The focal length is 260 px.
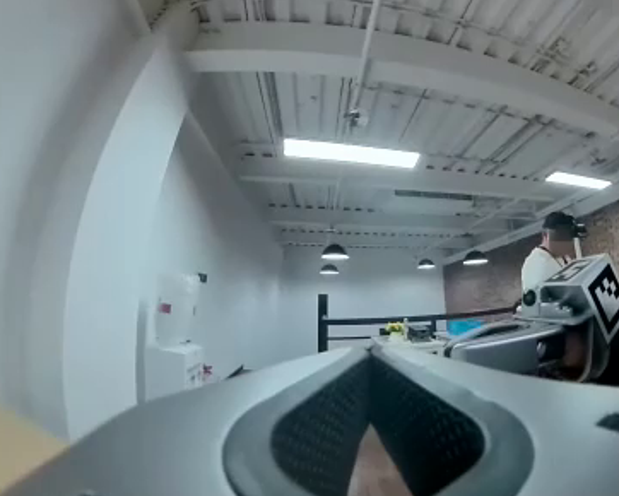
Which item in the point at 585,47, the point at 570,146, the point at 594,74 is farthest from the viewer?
the point at 570,146

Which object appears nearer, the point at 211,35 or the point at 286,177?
the point at 211,35

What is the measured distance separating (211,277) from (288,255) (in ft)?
8.338

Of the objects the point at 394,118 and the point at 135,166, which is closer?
the point at 135,166

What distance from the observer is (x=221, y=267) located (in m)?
3.898

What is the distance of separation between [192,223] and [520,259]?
6452 millimetres

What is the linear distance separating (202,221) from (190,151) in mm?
872

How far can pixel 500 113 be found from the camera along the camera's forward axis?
7.658 feet

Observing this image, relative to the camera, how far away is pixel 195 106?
7.986 ft

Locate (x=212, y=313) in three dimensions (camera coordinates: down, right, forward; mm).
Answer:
(931, -1374, 3685)

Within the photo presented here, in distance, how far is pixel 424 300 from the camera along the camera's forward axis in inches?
213.18

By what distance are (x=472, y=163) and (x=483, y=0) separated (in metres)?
2.800

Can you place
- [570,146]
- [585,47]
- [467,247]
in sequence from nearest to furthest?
[585,47]
[570,146]
[467,247]

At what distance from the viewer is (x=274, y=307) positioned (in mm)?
5730

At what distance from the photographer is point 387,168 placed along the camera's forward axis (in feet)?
12.824

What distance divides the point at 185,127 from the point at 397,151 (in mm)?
2225

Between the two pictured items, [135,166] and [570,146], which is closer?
[135,166]

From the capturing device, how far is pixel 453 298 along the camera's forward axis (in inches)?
209.69

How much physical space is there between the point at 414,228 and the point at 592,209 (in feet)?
12.649

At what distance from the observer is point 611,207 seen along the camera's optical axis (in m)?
2.759

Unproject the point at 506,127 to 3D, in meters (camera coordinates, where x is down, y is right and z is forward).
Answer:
(-1.596, 2.566, 2.534)

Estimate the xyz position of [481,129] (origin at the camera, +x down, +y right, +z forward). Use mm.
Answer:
(-1580, 2231, 2689)

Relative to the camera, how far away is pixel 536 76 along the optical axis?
1575mm
